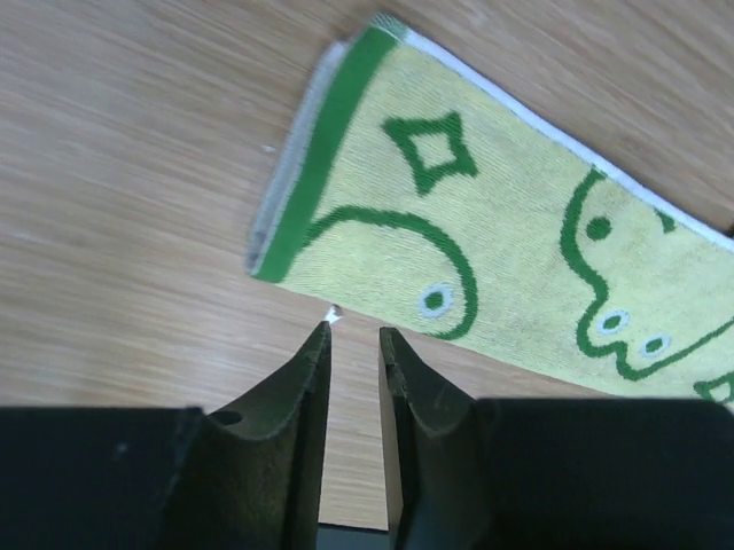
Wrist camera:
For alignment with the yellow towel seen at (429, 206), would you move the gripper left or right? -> right
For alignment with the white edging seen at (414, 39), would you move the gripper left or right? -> right
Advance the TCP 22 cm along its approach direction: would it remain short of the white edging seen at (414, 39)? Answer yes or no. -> no
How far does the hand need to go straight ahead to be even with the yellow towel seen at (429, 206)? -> about 7.8 cm
